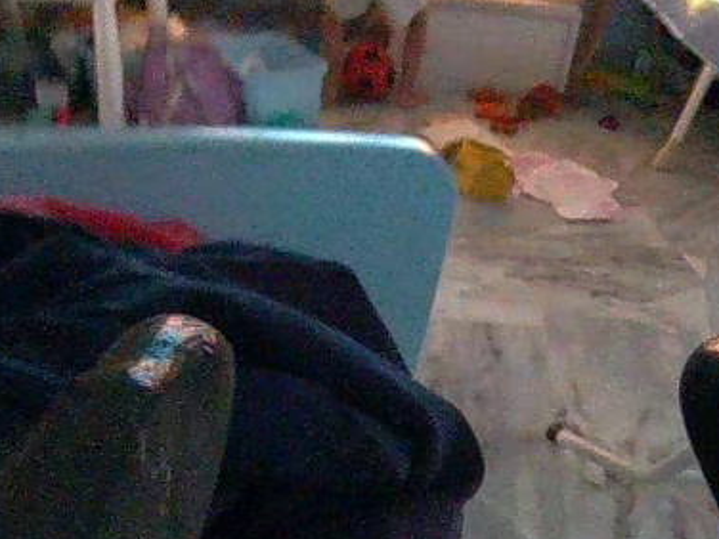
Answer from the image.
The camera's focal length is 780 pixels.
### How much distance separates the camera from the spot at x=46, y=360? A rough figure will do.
About 0.24 m.

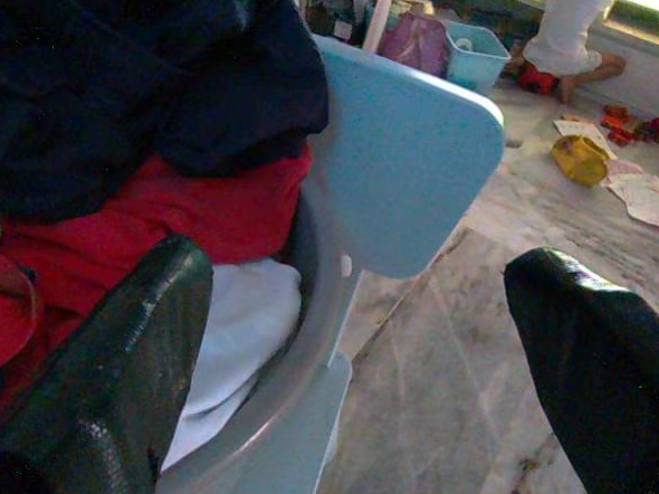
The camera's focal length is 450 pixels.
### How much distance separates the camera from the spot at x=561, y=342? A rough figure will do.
About 0.08 m.

